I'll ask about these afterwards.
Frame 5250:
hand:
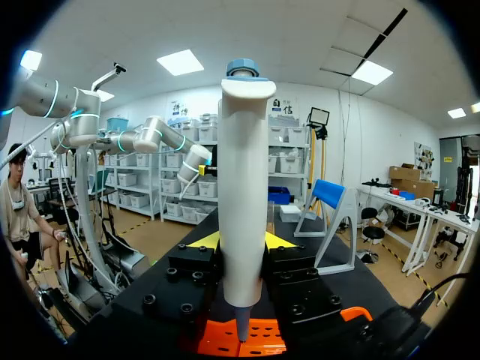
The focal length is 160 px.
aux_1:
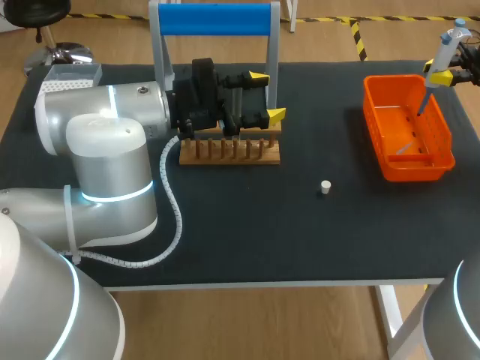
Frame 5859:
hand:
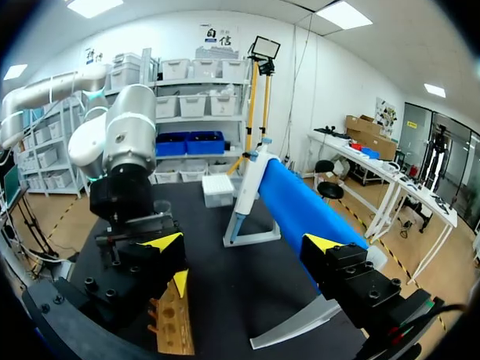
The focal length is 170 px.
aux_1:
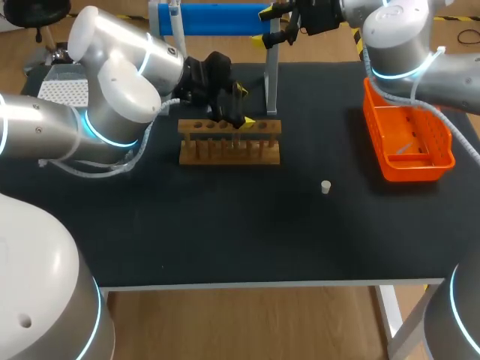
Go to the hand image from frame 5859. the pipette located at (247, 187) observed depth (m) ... 0.3
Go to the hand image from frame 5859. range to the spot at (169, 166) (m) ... 2.0
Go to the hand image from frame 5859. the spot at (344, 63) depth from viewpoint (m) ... 2.1
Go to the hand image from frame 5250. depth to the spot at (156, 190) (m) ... 2.7
